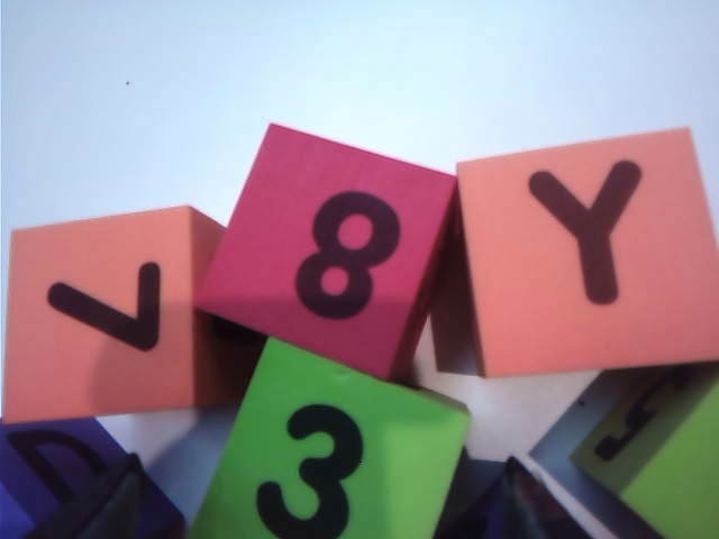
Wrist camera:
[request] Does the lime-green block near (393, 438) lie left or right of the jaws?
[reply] Going by the photo, right.
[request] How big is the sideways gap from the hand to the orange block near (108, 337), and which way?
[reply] Should be 55 mm left.
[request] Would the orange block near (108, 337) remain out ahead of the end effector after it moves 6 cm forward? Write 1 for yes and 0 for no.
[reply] 0
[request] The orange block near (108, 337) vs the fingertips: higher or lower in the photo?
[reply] In the photo, the orange block near (108, 337) appears higher than the fingertips.
